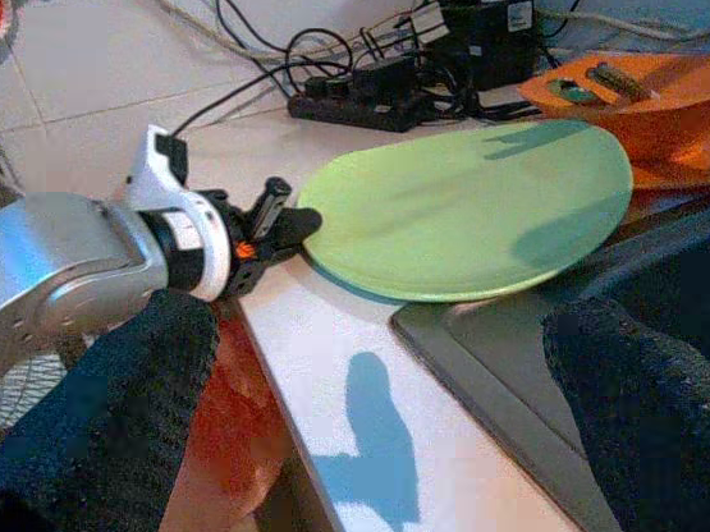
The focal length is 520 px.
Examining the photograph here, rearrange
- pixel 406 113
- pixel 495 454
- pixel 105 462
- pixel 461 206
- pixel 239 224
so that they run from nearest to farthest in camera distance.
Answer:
pixel 105 462 → pixel 495 454 → pixel 239 224 → pixel 461 206 → pixel 406 113

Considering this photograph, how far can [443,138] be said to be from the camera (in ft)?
1.448

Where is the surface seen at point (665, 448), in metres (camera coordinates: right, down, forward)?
(0.042, 0.025, 0.070)

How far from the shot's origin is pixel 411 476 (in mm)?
191

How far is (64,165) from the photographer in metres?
0.734

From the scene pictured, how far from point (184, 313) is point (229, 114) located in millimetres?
761

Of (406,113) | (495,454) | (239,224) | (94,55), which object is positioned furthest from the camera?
(94,55)

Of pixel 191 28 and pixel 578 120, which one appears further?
pixel 191 28

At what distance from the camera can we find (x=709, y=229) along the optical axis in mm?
311

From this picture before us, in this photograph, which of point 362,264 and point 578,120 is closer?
point 362,264

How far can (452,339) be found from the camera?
0.254 m

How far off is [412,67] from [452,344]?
18.10 inches

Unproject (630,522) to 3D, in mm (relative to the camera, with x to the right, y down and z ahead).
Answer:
(42, 39, 78)

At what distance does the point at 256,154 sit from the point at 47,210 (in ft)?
1.356

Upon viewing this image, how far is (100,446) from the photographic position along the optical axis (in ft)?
0.202

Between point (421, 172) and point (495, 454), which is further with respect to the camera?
point (421, 172)

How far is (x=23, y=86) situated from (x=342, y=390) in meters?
0.689

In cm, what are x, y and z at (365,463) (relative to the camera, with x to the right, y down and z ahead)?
(0.4, 7.7, 20.0)

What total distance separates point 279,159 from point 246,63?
26.1 cm

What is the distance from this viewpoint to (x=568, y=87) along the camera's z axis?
37.8cm

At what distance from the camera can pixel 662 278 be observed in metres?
0.300

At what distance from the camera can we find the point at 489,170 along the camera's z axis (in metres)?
0.400

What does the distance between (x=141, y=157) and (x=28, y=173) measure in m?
0.518
